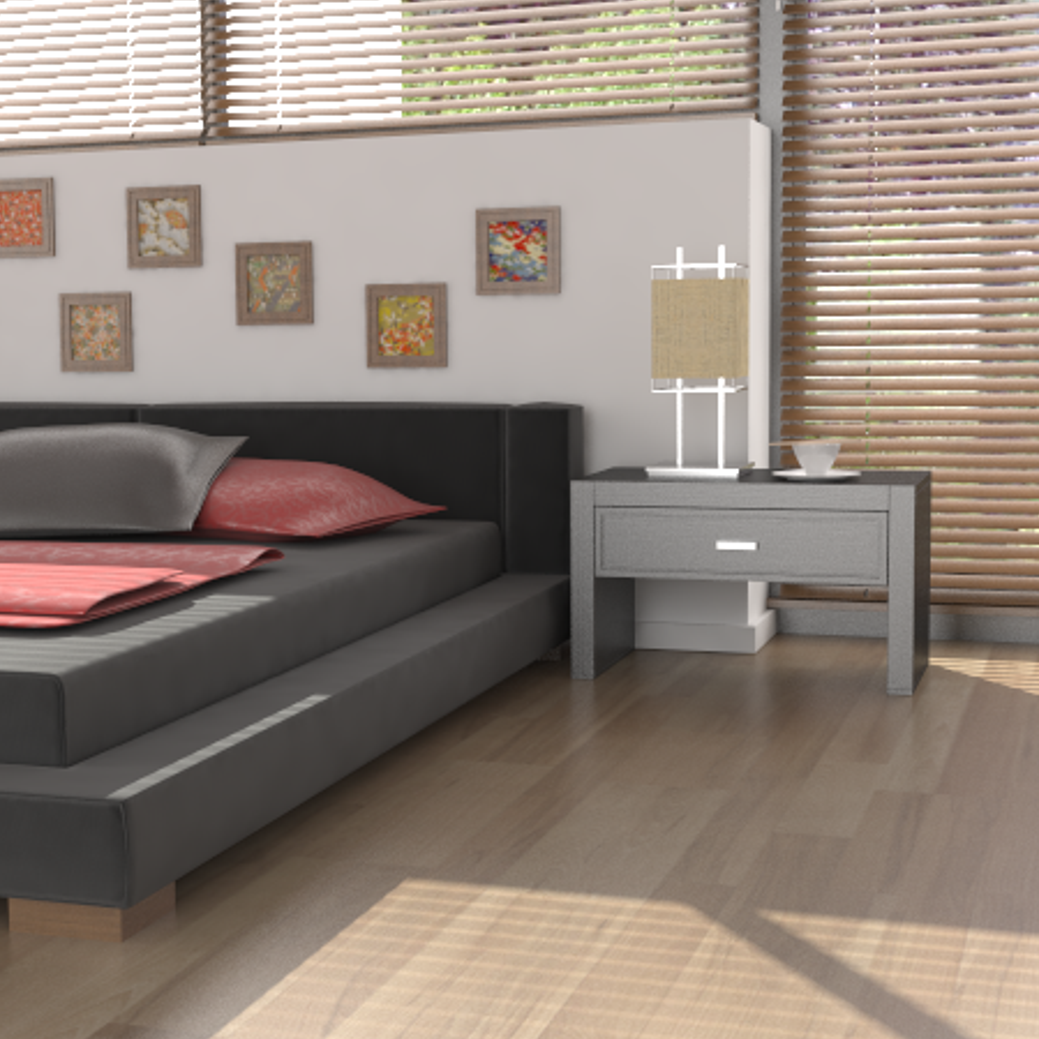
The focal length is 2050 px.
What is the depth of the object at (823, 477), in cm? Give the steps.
Endpoints: (773, 474), (861, 474)
Physical size ≈ 18.2 cm
Apparent size = 861 - 773 = 88 px
Distance from the camera = focal length × physical size / apparent size = 2050 × 18.2 / 88 = 424.0 cm
